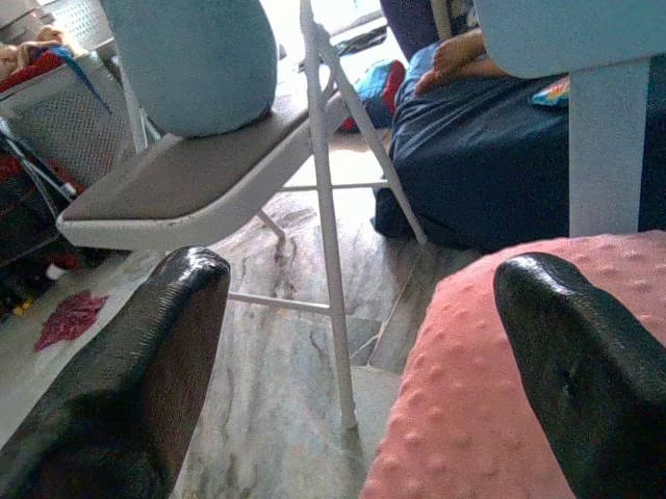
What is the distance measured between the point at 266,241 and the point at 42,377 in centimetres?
70.0

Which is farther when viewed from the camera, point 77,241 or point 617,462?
point 77,241

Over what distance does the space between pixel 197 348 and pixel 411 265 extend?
2.708 feet

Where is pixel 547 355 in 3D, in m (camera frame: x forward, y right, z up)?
(0.079, 0.040, -0.020)

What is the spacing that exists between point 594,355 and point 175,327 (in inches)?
2.61

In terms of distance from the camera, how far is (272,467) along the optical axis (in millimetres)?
687

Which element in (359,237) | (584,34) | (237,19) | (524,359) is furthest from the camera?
(359,237)

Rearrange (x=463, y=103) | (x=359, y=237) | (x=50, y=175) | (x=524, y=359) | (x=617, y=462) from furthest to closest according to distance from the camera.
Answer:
(x=50, y=175)
(x=359, y=237)
(x=463, y=103)
(x=524, y=359)
(x=617, y=462)

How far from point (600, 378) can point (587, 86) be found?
0.235 meters

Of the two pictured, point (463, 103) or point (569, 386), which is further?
point (463, 103)

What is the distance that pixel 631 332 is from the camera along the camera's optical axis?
6.5 centimetres

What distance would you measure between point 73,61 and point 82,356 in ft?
5.569

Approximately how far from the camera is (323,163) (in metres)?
0.578

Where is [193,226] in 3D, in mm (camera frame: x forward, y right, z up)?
(467, -158, 26)

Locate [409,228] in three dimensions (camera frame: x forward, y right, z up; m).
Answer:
(0.898, 0.157, 0.045)

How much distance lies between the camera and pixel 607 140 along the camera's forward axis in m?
0.253

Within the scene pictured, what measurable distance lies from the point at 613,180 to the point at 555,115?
47.4 cm

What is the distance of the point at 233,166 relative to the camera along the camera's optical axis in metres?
0.536

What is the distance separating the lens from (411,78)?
1.033m

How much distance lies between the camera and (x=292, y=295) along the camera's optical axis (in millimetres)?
948

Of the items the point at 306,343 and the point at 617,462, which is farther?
the point at 306,343

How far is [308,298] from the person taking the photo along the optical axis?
0.922m

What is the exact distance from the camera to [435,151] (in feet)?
2.399
